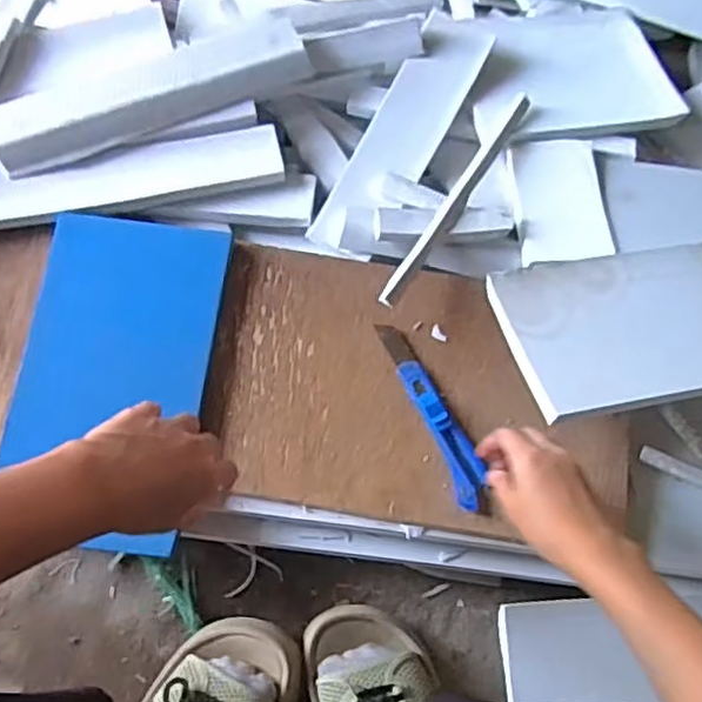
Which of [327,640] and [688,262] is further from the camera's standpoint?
[688,262]

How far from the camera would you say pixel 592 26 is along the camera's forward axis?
32.61 inches

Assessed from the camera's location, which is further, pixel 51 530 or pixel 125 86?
pixel 125 86

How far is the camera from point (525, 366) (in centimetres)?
58.6

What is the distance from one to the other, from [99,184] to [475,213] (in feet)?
1.117

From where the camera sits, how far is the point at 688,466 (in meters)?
0.621

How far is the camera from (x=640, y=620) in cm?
39.1

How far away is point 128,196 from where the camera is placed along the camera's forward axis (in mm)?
717

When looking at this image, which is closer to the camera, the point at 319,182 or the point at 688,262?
the point at 688,262

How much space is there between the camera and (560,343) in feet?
1.955

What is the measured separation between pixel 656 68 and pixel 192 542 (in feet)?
2.118

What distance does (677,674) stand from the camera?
362 mm

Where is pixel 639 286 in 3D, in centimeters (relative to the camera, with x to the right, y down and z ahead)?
(24.5, -5.0, 64.0)

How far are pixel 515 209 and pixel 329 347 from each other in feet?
0.718

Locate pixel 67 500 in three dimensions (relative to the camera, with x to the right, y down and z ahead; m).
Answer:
(-0.135, 0.074, 0.360)

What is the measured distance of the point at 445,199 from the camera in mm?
706

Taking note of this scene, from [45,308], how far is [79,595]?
0.247 meters

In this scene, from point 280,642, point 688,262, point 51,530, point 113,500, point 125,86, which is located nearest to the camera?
point 51,530

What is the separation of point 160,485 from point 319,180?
0.409m

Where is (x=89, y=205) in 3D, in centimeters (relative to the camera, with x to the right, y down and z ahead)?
(-23.3, -12.5, 71.0)

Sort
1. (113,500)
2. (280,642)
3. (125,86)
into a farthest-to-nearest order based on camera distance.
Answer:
(125,86)
(280,642)
(113,500)

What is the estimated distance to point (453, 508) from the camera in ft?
1.939

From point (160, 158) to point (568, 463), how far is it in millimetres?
467
